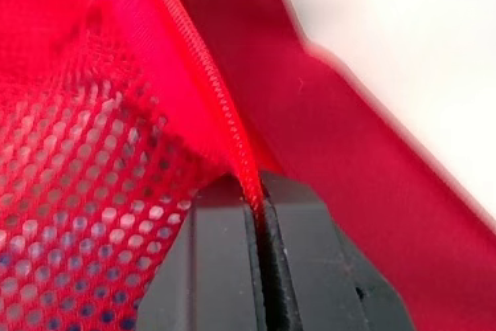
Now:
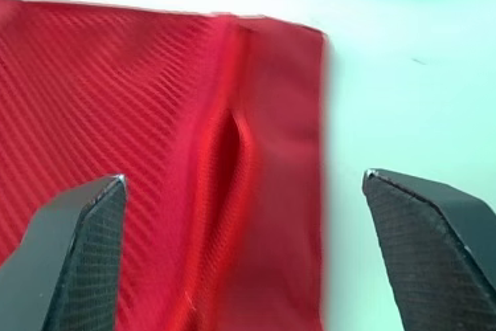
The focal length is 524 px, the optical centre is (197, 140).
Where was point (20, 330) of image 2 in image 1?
on the gripper
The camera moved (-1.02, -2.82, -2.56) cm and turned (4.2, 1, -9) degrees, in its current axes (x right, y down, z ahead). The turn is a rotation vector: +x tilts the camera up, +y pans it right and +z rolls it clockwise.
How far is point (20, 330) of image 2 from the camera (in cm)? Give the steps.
Same point in image 1: it moves with the camera, so can't triangulate
Depth ≈ 6.0 cm
